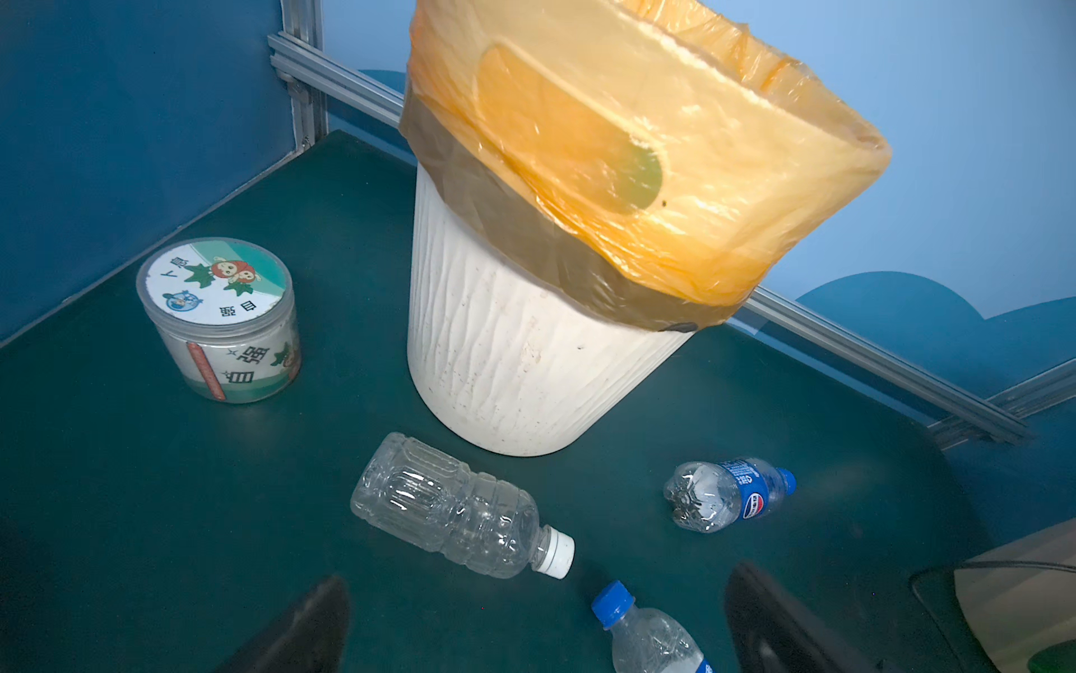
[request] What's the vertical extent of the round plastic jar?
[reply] It stands 3.4 inches high.
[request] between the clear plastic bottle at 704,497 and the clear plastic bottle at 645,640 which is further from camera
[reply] That would be the clear plastic bottle at 704,497.
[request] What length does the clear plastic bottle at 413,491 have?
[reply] Probably 6.2 inches.
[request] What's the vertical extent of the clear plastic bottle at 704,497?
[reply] It stands 2.3 inches high.
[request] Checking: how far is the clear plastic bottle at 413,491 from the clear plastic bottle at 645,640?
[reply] Looks like 7.4 inches.
